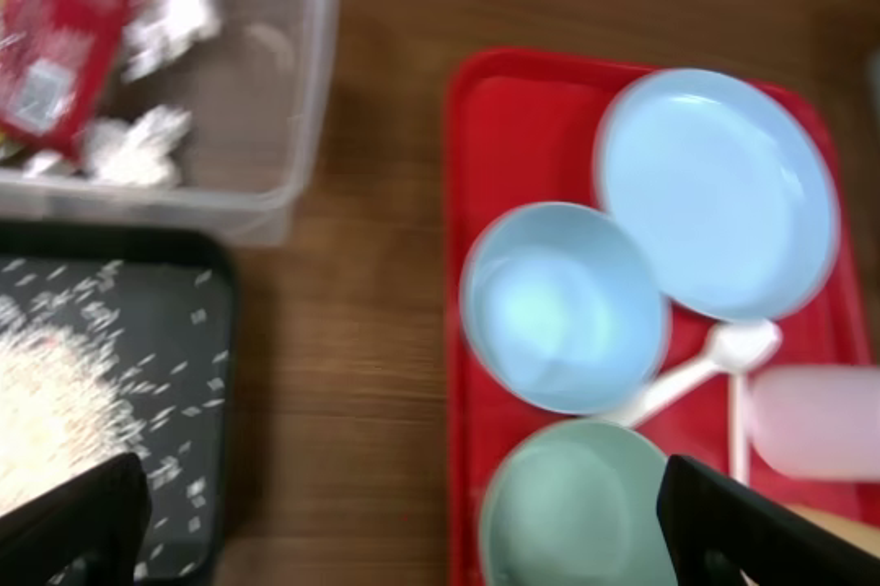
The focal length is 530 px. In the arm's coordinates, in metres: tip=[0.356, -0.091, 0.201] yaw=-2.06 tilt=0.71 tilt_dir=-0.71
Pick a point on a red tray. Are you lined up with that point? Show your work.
Red tray: at (532, 96)
Spot straight below the gripper: (336, 440)
Gap right in the image ≈ 0.126 m
Gap up in the image ≈ 0.232 m
Image right, in the arm's axes = (cos(yaw), sin(yaw)) = (cos(-2.06), sin(-2.06)) = (-0.470, -0.883)
Image up, in the arm's axes = (-sin(yaw), cos(yaw)) = (0.883, -0.470)
Move = gap right × image right + gap up × image up = 0.126 × (-0.470, -0.883) + 0.232 × (0.883, -0.470) = (0.146, -0.220) m
New position = tip + move = (0.356, -0.091) + (0.146, -0.220) = (0.502, -0.311) m
Length of the move = √(0.146² + (-0.220)²) = 0.264 m
Lined up (within 0.02 m)? 0.264 ≥ 0.02, so no
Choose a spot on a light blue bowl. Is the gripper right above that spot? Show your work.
Light blue bowl: at (564, 306)
Spot straight below the gripper: (336, 440)
Gap right in the image ≈ 0.139 m
Gap up in the image ≈ 0.083 m
Image right, in the arm's axes = (cos(yaw), sin(yaw)) = (cos(-2.06), sin(-2.06)) = (-0.470, -0.883)
Image up, in the arm's axes = (-sin(yaw), cos(yaw)) = (0.883, -0.470)
Move = gap right × image right + gap up × image up = 0.139 × (-0.470, -0.883) + 0.083 × (0.883, -0.470) = (0.008, -0.162) m
New position = tip + move = (0.356, -0.091) + (0.008, -0.162) = (0.364, -0.253) m
Length of the move = √(0.008² + (-0.162)²) = 0.162 m
Lined up (within 0.02 m)? 0.162 ≥ 0.02, so no
